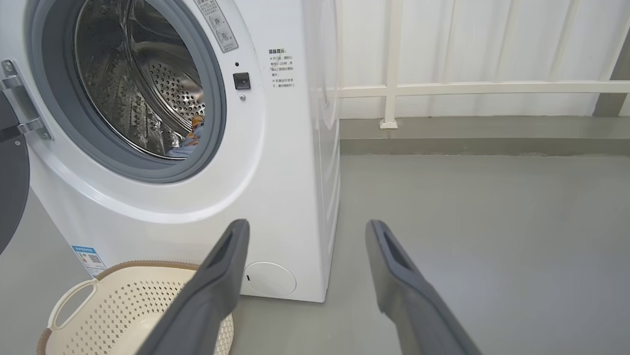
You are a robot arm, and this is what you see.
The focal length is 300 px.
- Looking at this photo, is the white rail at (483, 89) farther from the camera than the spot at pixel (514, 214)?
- Yes.
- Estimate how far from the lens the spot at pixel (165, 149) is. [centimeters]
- Approximately 63.7 centimeters.
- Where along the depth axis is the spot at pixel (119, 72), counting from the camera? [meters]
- Approximately 0.634 meters.
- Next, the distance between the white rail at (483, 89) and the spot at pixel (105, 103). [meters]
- Approximately 1.126 meters.
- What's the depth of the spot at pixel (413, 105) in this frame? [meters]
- Approximately 1.196 meters.
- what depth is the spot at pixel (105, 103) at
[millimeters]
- Approximately 544 millimeters.
